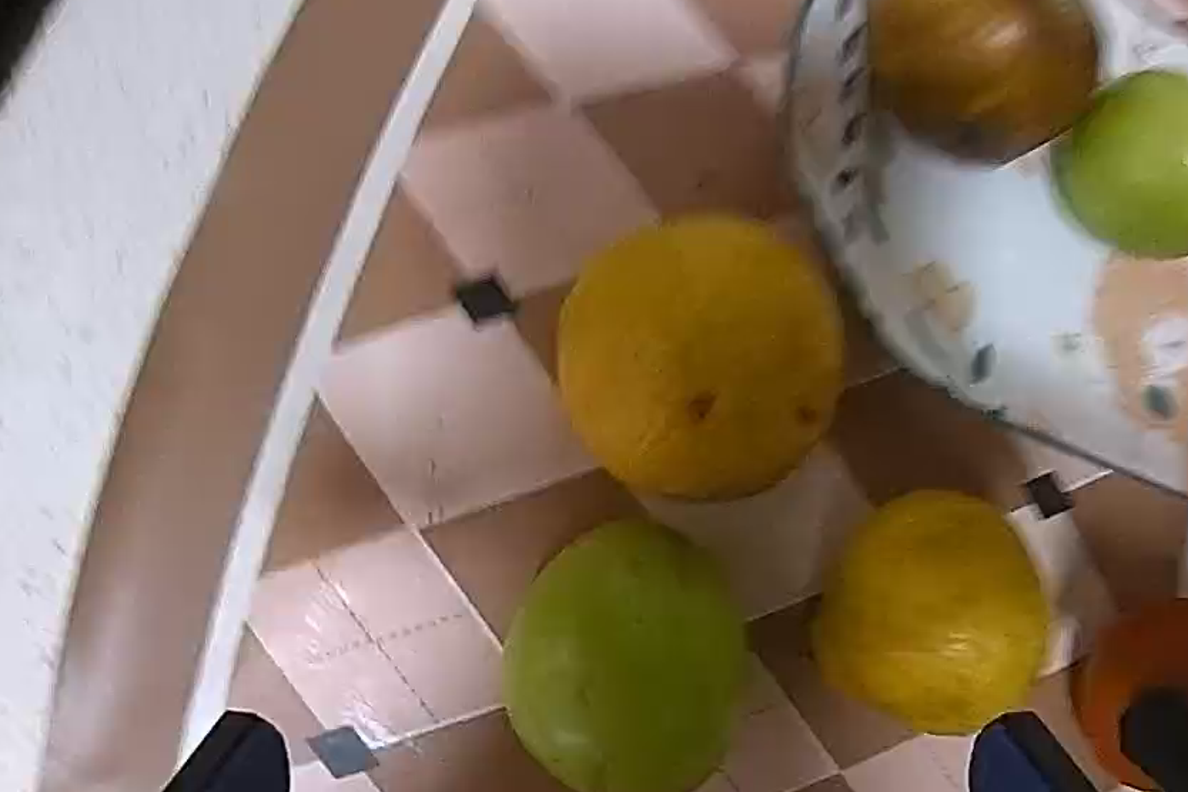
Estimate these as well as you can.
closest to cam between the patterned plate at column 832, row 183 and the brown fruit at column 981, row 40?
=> The brown fruit.
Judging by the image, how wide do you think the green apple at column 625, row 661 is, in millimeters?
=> 52 mm.
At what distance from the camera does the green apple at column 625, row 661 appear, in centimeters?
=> 17.0 cm.
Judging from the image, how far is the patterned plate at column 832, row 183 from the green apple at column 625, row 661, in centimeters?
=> 13.0 cm.
